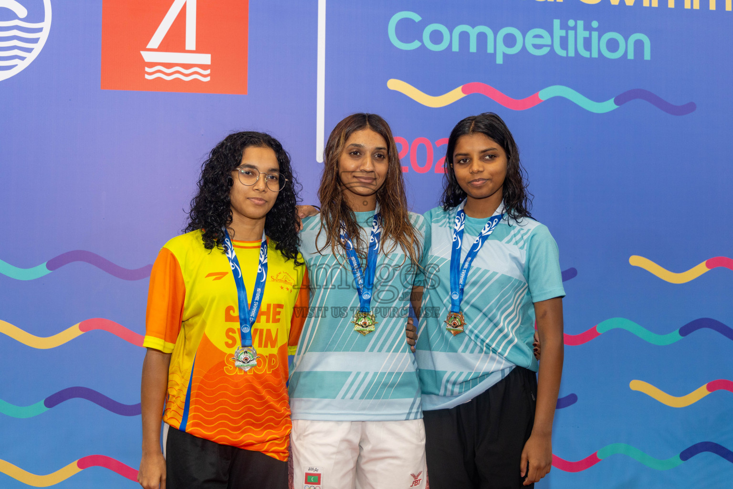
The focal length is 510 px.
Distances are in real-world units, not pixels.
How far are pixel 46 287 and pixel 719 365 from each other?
3.67 metres

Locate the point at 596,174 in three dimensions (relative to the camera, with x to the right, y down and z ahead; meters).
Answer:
(1.28, -0.39, 2.84)

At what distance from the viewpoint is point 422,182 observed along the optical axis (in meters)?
2.73

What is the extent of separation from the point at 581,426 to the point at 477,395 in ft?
4.81

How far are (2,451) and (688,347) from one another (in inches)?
145

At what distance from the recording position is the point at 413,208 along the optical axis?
2.74 m

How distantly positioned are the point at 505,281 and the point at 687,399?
1953 millimetres

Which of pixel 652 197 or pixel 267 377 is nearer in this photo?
pixel 267 377

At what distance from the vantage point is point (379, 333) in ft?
5.44

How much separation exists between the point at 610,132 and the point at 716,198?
76cm

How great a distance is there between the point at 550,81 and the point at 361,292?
183 cm

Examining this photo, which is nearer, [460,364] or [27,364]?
[460,364]

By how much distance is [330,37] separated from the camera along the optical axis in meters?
2.64

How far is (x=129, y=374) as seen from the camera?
2576mm

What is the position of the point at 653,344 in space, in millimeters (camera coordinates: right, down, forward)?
(1610, 561, 2855)

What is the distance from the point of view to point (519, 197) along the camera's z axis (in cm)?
185

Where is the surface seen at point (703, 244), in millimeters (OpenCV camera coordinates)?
(1930, -1, 2918)

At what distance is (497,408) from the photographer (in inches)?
65.2

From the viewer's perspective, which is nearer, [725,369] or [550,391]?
[550,391]

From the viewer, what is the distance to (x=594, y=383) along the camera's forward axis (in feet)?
9.22

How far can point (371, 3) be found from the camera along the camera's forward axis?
8.71 feet
